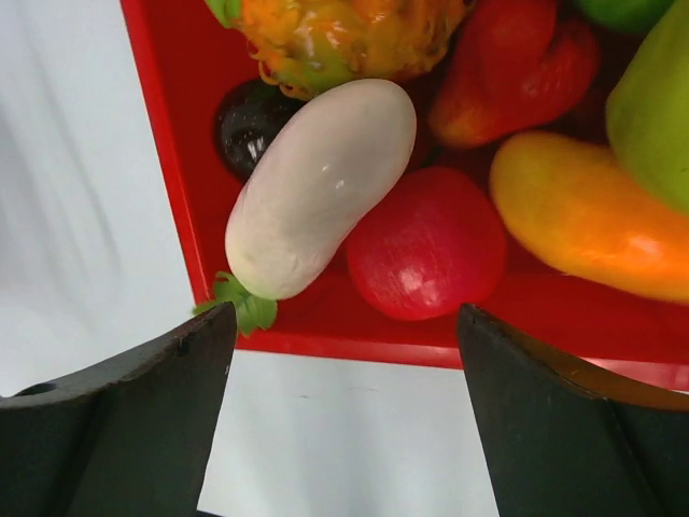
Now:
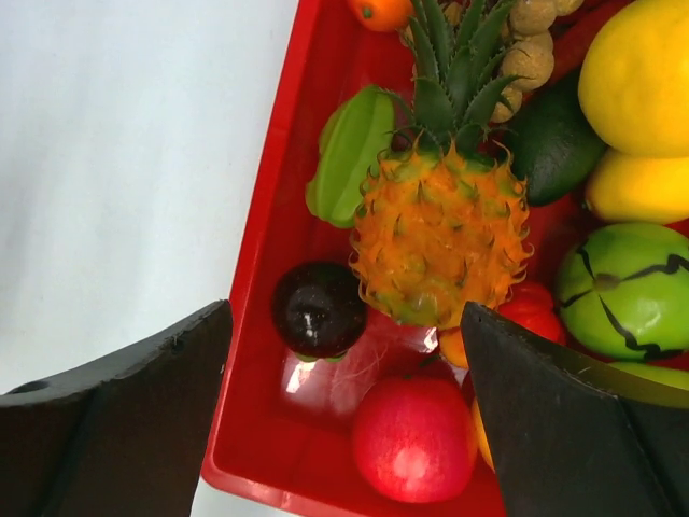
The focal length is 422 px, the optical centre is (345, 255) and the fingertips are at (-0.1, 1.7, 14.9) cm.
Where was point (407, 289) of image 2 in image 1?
[289, 40]
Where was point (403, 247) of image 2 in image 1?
out of view
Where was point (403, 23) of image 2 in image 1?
out of view
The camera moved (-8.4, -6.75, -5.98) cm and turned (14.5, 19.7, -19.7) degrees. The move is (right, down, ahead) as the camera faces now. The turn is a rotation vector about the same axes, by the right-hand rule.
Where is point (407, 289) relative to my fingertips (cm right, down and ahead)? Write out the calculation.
Same point in image 1: (289, 40)
Lens distortion: small
With the camera's turn undone = (289, 40) rotated by (-14.5, -19.7, 19.7) degrees = (204, 119)
Shift in x = 204 - 407 = -203 px
Pixels from centre = 204 - 345 = -141 px
Depth = (focal length · move right - pixels from centre · move ahead) / shift = (422 · (-8.4) - (-141) · (-5.98)) / (-203) = (-3544.8 - 843.18) / (-203) = -4387.98 / (-203) = 21.6 cm
Right of the camera = (x - centre x) · depth / focal length = (407 - 345) · 21.6 / 422 = 3.2 cm
Down from the camera = (y - centre y) · depth / focal length = (289 - 255) · 21.6 / 422 = 1.7 cm
Offset = (right, down, depth) - fingertips = (3.2, 1.7, 21.6) - (-0.1, 1.7, 14.9) = (3.3, 0.0, 6.7) cm
Between the fingers? no
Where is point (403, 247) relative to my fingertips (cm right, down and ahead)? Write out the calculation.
Same point in image 1: out of view, so can't triangulate
Depth ≈ 21.5 cm
Right of the camera = (x - centre x) · depth / focal length = (403 - 345) · 21.5 / 422 = 3.0 cm
Down from the camera = (y - centre y) · depth / focal length = (247 - 255) · 21.5 / 422 = -0.4 cm
Offset = (right, down, depth) - fingertips = (3.0, -0.4, 21.5) - (-0.1, 1.7, 14.9) = (3.1, -2.1, 6.6) cm
Between the fingers? no
